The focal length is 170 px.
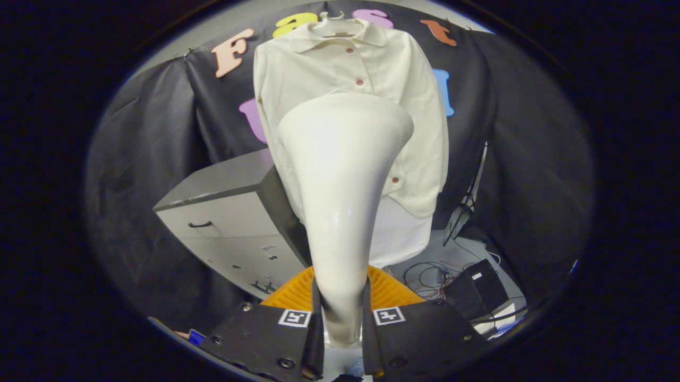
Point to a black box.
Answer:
(478,289)

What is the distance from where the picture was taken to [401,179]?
38.5cm

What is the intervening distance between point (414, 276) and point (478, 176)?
964 millimetres

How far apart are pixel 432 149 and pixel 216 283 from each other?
1244 mm

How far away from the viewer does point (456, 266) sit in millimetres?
1029

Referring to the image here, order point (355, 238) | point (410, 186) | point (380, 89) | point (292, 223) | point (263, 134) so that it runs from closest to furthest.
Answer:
point (355, 238), point (380, 89), point (410, 186), point (292, 223), point (263, 134)

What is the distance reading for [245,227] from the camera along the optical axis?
40.0 centimetres

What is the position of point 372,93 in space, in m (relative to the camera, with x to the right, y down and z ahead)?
(0.057, -0.240, 0.287)

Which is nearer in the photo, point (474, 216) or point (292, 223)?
point (292, 223)

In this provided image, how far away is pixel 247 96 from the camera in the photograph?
0.591m

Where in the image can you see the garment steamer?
[342,175]

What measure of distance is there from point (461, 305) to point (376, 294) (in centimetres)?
107.7

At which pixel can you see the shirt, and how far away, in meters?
[372,79], 0.272 meters

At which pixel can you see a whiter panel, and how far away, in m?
[404,236], 0.461 m

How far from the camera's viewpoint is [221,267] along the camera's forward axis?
56.7cm

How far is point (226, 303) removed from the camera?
25.80 inches

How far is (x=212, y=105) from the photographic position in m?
0.571

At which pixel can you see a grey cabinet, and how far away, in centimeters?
(223, 223), 39.0 centimeters

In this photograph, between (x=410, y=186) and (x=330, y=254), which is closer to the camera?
(x=330, y=254)

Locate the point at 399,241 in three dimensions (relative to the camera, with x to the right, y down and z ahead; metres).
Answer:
(0.158, 0.142, 0.467)

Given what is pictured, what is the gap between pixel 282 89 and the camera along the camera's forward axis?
273mm

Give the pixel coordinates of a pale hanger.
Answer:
(332, 24)

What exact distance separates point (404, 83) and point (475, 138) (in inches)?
29.55
